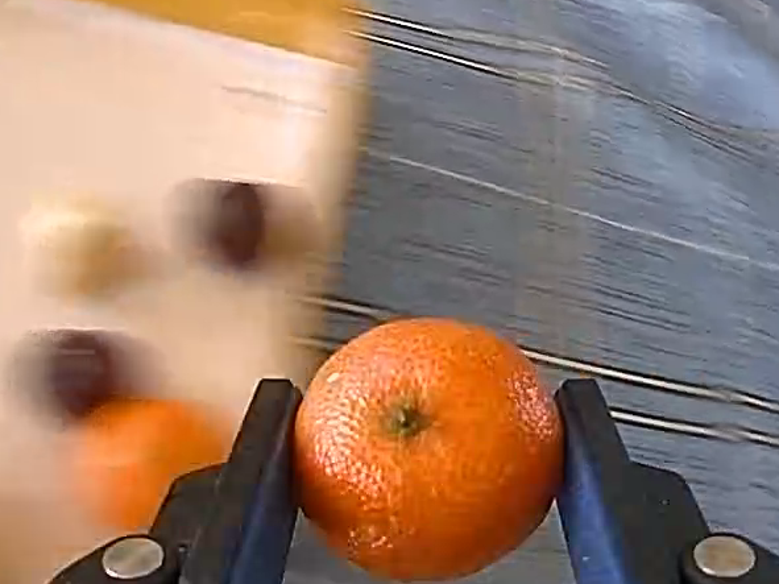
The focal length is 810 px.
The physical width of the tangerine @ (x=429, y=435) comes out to 4 cm.
